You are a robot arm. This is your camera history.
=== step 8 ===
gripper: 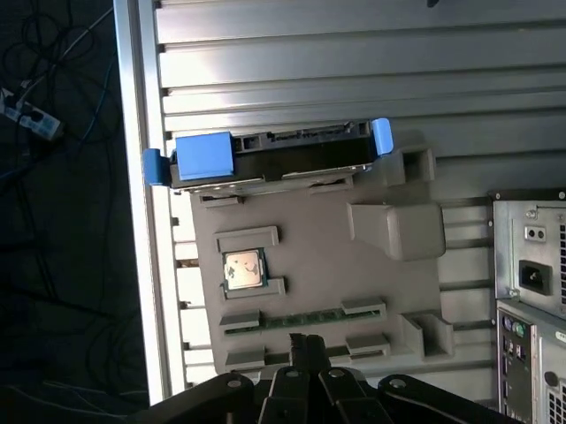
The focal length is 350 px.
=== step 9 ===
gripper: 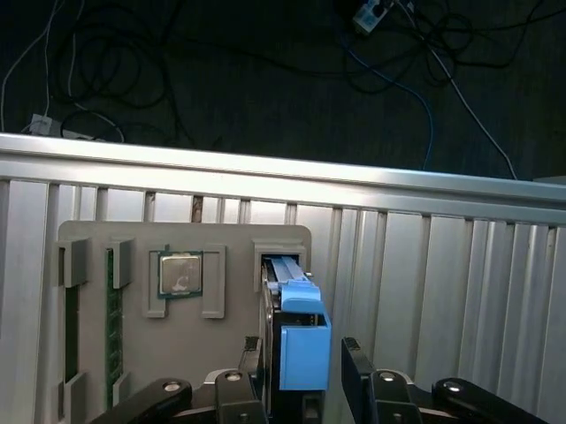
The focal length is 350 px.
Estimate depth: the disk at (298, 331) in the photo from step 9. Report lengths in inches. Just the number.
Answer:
5.5
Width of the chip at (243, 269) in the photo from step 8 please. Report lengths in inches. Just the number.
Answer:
1.5
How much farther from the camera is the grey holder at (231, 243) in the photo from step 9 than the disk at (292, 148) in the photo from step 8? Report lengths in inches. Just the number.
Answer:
4.6
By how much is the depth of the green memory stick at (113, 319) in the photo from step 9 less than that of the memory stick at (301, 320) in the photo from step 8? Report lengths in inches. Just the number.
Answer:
1.7
